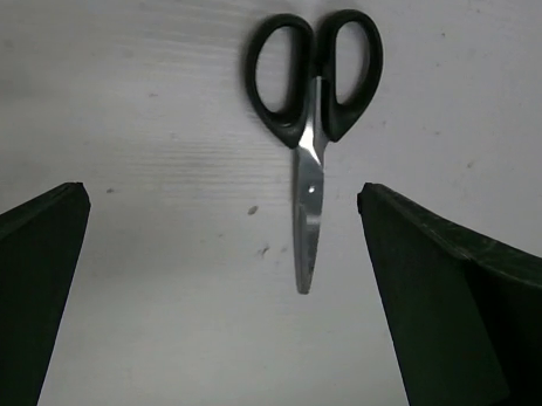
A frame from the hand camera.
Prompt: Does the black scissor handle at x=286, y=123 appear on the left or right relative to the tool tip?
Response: Right.

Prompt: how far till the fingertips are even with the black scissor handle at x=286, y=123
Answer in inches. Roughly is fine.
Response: 2 in.

